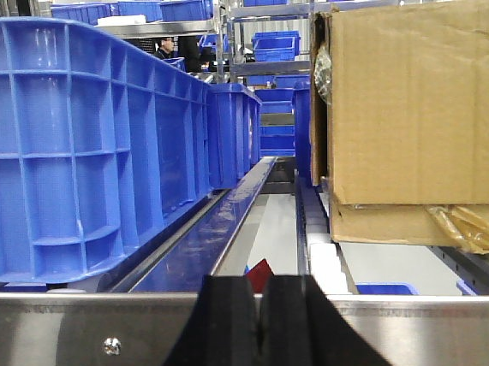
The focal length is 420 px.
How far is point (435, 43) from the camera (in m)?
0.328
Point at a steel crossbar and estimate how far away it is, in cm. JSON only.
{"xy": [87, 351], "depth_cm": 17.7}
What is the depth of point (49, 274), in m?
0.276
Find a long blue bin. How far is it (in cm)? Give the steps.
Position in the image: (79, 145)
Endpoints: (96, 29), (96, 274)
Span in the image = 274 − 29 = 245 px
Real span ≈ 16.0 cm
Depth = focal length × real span / span in the image = 420 × 16.0 / 245 = 27.4 cm
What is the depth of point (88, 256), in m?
0.283
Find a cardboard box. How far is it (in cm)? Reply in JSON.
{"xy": [420, 103], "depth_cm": 33.5}
